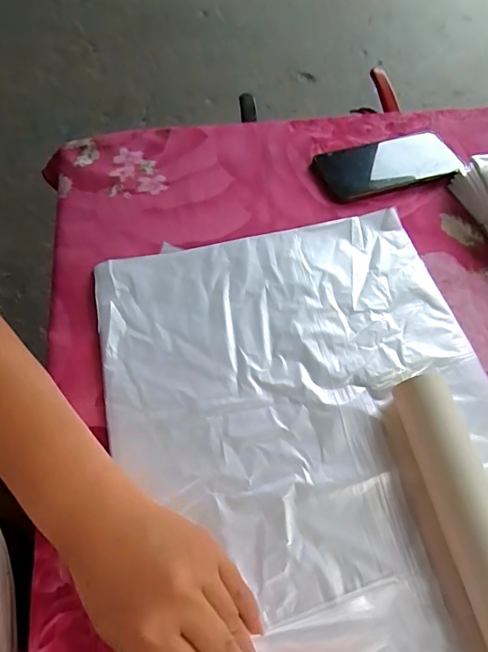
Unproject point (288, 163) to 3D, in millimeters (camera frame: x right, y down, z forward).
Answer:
(50, -185, 497)

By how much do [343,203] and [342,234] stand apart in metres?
0.047

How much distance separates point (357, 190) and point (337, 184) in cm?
2.4

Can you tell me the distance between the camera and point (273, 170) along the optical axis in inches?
19.30

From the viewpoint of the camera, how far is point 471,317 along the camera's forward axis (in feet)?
1.301

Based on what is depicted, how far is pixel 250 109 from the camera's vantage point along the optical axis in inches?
24.42

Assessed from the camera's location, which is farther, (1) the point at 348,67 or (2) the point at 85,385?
(1) the point at 348,67

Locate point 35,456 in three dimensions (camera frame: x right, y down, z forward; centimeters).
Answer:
(-12.6, 7.9, 26.5)

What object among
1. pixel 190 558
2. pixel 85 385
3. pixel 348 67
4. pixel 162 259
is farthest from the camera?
pixel 348 67

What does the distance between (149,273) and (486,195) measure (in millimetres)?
346

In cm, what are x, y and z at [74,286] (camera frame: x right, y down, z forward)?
(-16.0, -3.7, 41.3)

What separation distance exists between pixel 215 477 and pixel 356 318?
0.184 m

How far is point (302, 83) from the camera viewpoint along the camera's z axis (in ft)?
5.157

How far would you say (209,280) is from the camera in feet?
1.335

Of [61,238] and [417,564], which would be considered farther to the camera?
[61,238]

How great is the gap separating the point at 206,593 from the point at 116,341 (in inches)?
8.35

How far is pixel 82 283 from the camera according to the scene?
0.414 meters

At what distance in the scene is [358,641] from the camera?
0.860 ft

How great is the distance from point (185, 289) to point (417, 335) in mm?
210

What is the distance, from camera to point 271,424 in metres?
0.338

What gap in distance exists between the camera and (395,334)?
382 millimetres

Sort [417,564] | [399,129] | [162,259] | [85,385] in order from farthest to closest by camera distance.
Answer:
[399,129] → [162,259] → [85,385] → [417,564]
